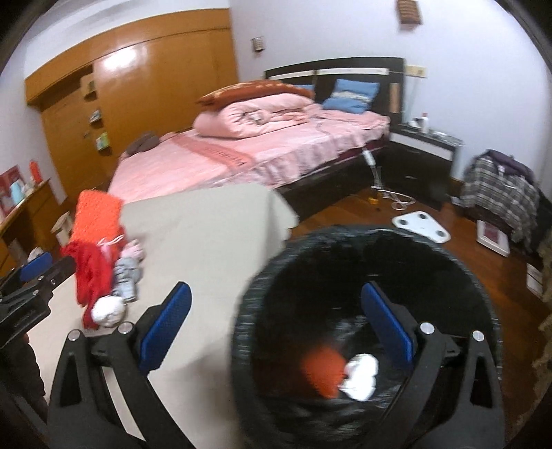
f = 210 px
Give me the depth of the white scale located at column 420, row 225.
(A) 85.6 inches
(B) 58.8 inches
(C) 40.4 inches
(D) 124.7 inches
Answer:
(C)
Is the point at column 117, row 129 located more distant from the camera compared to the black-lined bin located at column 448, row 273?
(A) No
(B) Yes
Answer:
(B)
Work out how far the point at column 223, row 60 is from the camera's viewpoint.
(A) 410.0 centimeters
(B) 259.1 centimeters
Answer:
(B)
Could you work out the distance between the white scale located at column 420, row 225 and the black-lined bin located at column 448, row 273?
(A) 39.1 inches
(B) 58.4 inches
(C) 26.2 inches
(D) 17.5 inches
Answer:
(A)
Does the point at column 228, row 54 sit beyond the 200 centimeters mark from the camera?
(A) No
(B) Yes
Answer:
(B)
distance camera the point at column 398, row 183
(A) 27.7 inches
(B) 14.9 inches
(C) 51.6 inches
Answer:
(C)
